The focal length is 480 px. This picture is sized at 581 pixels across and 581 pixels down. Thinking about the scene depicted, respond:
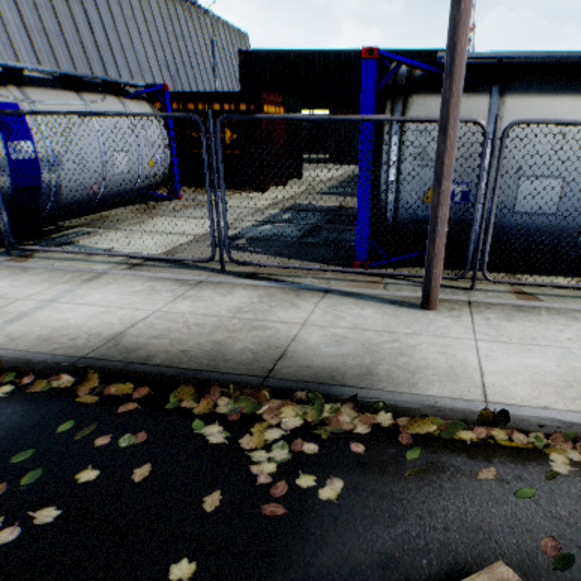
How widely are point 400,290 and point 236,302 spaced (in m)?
2.27

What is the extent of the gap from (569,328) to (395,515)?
3662 mm

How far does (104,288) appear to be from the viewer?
6.91m

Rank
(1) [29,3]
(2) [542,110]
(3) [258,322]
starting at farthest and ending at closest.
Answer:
(1) [29,3] > (2) [542,110] > (3) [258,322]

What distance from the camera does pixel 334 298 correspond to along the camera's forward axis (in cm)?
642

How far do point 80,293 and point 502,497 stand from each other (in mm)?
5777

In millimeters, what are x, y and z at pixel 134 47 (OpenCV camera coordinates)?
(-10583, -16537, 37727)

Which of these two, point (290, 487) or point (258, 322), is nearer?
point (290, 487)

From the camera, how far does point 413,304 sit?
6142 millimetres

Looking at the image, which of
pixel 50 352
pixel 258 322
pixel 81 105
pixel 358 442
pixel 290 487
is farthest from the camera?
pixel 81 105

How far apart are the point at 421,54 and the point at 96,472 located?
29723 mm

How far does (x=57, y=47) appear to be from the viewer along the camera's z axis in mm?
30607

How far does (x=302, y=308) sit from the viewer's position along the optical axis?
19.8 ft

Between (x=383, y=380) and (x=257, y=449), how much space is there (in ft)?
4.29

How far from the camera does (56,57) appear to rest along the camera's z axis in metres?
30.2

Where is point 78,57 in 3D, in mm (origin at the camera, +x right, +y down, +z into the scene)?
(-12212, -13331, 32114)

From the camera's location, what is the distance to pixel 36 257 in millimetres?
8628

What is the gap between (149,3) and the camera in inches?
1611

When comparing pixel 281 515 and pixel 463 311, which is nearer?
pixel 281 515

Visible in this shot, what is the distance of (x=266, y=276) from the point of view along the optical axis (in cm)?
740

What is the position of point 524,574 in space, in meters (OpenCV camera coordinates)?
(1.31, 1.59, 2.37)

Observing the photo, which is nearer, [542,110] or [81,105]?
[542,110]

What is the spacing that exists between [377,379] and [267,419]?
1.05 metres
